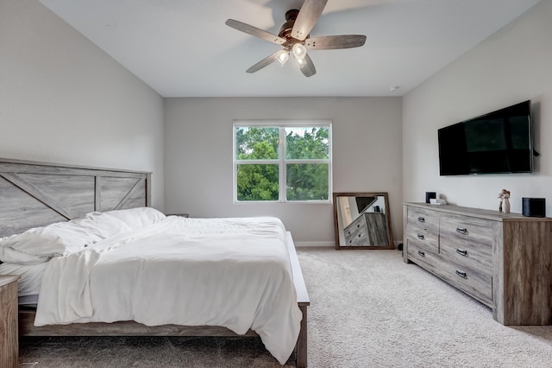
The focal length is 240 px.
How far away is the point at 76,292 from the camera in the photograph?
1.47 metres

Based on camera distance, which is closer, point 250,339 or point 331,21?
point 250,339

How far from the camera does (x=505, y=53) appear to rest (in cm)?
235

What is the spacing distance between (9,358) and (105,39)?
2.69 m

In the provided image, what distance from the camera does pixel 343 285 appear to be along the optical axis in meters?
2.64

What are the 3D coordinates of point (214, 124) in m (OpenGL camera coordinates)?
(-1.06, 1.02, -4.21)

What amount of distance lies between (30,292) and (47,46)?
1929mm

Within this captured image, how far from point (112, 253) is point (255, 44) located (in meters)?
2.32

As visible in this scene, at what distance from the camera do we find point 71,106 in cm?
228

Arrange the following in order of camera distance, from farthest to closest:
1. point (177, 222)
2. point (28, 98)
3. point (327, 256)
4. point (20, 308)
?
point (327, 256) → point (177, 222) → point (28, 98) → point (20, 308)

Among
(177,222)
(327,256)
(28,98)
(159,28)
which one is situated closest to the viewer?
(28,98)

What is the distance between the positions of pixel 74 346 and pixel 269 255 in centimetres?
149

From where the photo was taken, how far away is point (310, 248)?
411 cm

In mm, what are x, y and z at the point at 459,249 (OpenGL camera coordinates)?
(1804, -641, -2400)

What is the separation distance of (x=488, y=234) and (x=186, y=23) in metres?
3.24

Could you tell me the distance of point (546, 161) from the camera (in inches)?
79.5

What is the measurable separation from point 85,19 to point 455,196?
14.3ft

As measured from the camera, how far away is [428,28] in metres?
2.33

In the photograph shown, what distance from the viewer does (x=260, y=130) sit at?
431 cm

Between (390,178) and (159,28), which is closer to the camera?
(159,28)

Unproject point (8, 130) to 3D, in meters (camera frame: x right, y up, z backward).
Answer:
(-1.93, 0.39, -1.76)

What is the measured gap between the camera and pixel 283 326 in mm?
1405

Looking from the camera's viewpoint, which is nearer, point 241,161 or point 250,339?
point 250,339
